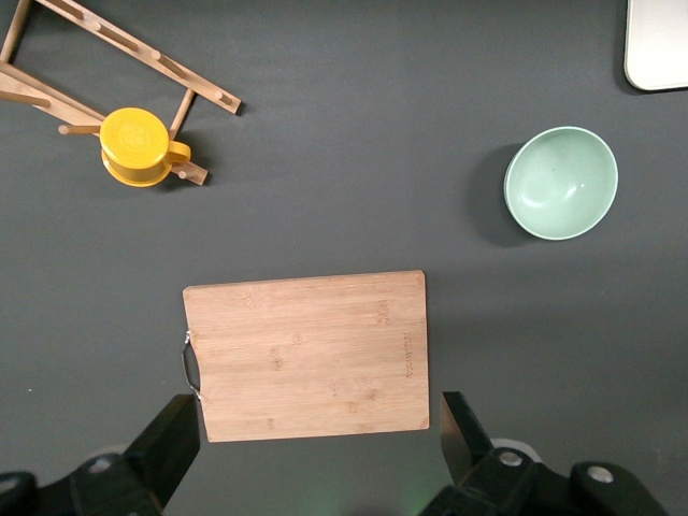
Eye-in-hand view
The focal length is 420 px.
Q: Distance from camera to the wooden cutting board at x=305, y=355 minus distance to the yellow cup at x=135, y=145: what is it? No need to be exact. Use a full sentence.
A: The extra depth of the wooden cutting board at x=305, y=355 over the yellow cup at x=135, y=145 is 15 cm.
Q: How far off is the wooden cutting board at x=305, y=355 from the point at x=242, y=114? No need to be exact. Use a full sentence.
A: The straight-line distance between the point at x=242, y=114 and the wooden cutting board at x=305, y=355 is 33 cm.
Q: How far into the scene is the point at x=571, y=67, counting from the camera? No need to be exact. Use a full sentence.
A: The camera's distance to the point at x=571, y=67 comes out to 52 cm.
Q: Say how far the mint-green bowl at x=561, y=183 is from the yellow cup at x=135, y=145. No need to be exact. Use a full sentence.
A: The segment joining the mint-green bowl at x=561, y=183 and the yellow cup at x=135, y=145 has a length of 52 cm.
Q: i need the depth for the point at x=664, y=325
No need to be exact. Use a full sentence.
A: The point at x=664, y=325 is at a depth of 59 cm.
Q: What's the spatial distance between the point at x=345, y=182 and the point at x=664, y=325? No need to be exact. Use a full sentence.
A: A string stretched from the point at x=345, y=182 to the point at x=664, y=325 would measure 50 cm.
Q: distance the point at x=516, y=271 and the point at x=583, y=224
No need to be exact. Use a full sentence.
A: The point at x=516, y=271 and the point at x=583, y=224 are 10 cm apart.
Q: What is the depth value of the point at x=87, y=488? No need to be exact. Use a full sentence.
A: Relative to the camera, the point at x=87, y=488 sits at a depth of 10 cm.
